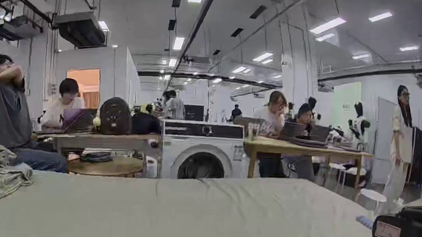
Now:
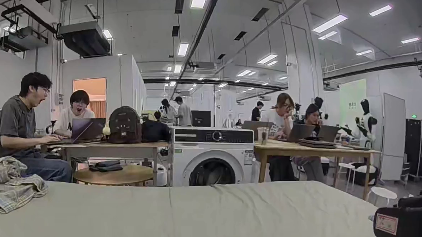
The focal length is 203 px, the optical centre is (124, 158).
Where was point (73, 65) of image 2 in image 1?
[67, 55]
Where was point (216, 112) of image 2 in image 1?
[210, 107]
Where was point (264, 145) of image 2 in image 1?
[254, 141]
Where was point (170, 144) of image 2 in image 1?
[160, 137]
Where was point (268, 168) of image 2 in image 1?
[257, 165]
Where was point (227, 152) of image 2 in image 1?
[216, 147]
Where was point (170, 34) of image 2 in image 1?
[166, 27]
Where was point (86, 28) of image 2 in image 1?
[82, 18]
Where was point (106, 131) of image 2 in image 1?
[96, 122]
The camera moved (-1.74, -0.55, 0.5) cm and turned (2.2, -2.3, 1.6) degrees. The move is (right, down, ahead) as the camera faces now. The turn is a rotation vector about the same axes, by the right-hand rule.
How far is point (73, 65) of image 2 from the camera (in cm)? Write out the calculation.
Match in image 1: (67, 55)
Lens distortion: too large to triangulate
Depth ≈ 612.6 cm
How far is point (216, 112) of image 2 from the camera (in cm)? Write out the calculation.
Match in image 1: (210, 107)
Lens distortion: too large to triangulate
Depth ≈ 742.5 cm
